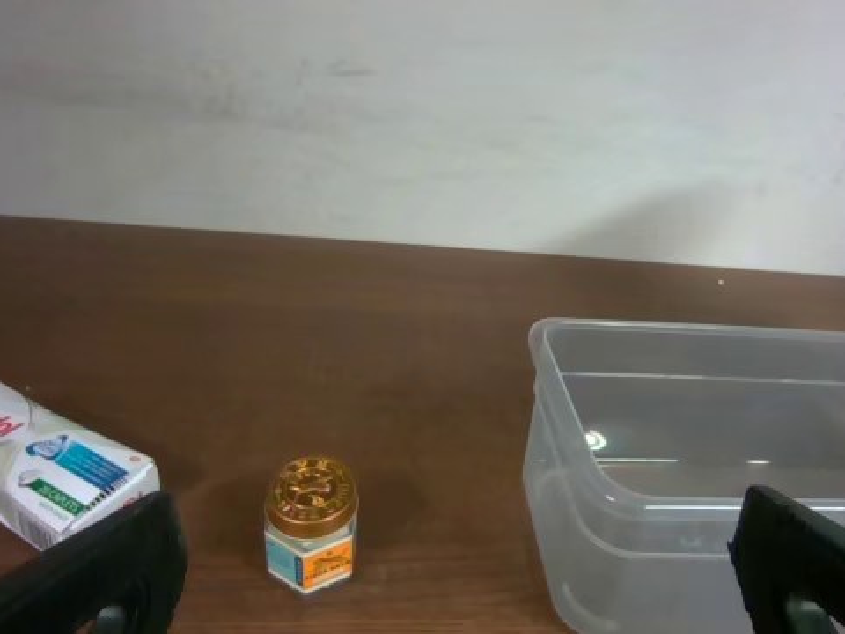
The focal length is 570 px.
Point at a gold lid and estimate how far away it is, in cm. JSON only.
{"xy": [312, 495], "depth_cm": 24.5}
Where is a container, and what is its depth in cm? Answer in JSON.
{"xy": [687, 412], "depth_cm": 34.8}
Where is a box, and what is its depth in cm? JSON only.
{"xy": [46, 474], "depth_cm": 25.7}
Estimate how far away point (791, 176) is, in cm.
63.3
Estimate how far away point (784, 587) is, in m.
0.082
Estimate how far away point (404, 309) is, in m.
0.503
